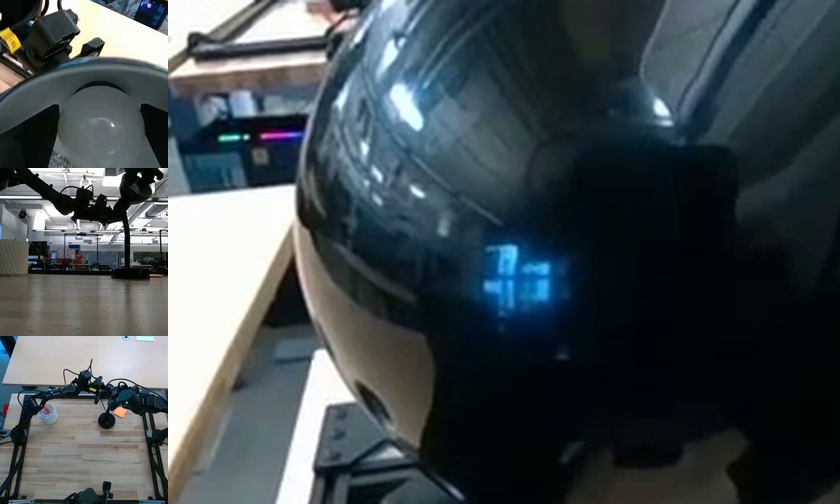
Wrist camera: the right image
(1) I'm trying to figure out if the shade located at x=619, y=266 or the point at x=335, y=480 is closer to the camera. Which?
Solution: The shade located at x=619, y=266 is the nearer one.
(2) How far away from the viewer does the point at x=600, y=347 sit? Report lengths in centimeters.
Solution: Somewhere near 7 cm.
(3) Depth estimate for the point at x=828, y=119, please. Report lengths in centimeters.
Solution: Roughly 7 cm.
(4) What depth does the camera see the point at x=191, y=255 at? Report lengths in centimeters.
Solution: Depth: 83 cm.
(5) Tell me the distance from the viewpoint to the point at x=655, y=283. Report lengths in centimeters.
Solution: That's 7 cm.
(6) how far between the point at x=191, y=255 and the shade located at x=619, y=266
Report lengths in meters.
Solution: My estimate is 0.83 m.
